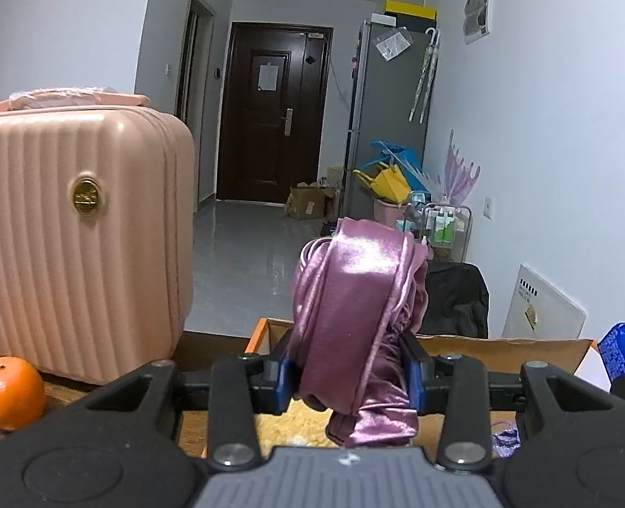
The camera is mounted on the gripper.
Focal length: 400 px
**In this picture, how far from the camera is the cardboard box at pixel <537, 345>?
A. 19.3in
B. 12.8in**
B

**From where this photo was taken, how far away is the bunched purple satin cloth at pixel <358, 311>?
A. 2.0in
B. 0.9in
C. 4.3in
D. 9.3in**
C

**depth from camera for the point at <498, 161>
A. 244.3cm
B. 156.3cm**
B

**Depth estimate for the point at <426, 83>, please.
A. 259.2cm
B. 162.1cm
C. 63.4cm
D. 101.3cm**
A

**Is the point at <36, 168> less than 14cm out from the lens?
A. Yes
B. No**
B

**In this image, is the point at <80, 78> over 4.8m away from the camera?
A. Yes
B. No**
B

